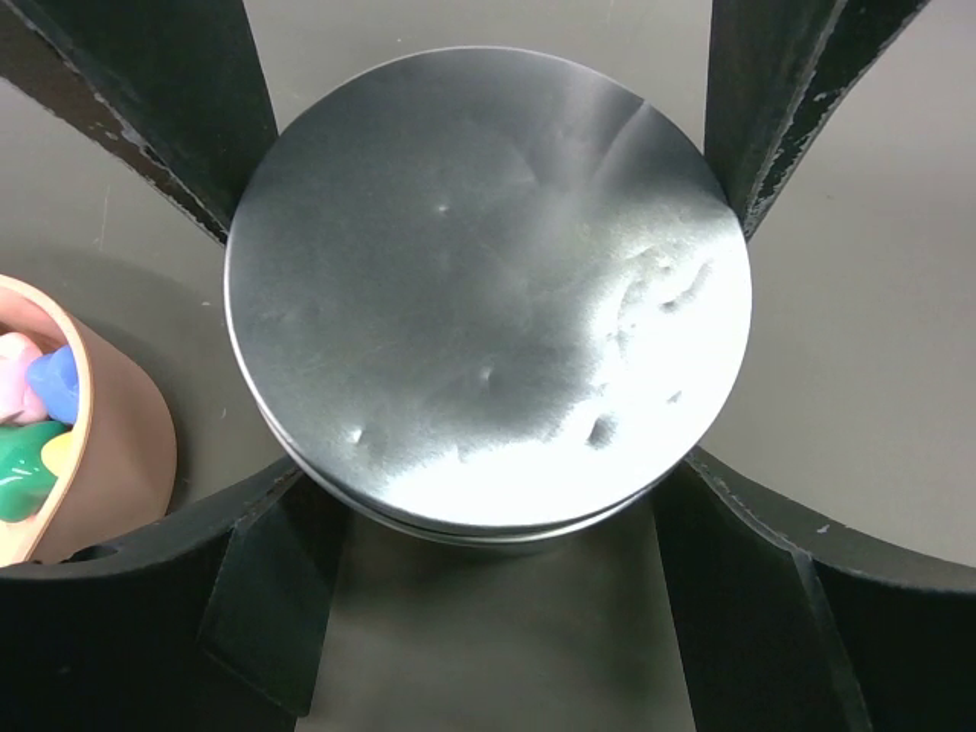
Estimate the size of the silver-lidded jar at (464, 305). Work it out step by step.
Physical size ≈ 8.1 cm
Edge pixels: (262, 412), (712, 175)
Size in pixels = √((712 - 262)² + (412 - 175)²) = 509 px
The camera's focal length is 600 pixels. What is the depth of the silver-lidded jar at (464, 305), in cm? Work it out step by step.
Depth = focal length · physical size / size in pixels = 600 · 8.1 / 509 = 9.5 cm
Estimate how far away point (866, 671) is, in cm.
6.0
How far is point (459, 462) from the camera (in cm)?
8.5
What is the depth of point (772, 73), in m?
0.076
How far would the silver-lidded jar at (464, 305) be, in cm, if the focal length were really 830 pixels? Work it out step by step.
Depth = focal length · physical size / size in pixels = 830 · 8.1 / 509 = 13.2 cm
